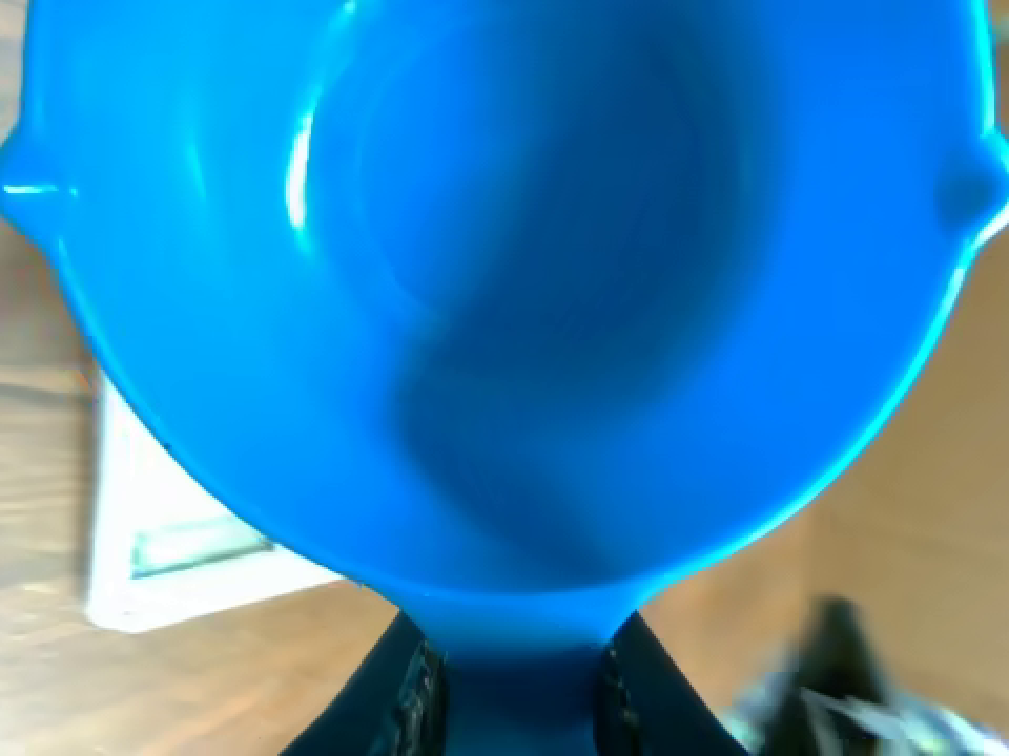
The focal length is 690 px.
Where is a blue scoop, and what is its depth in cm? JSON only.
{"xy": [513, 259], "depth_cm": 10.6}
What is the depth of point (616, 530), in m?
0.081
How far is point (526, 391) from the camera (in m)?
0.103
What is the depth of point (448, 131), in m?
0.102
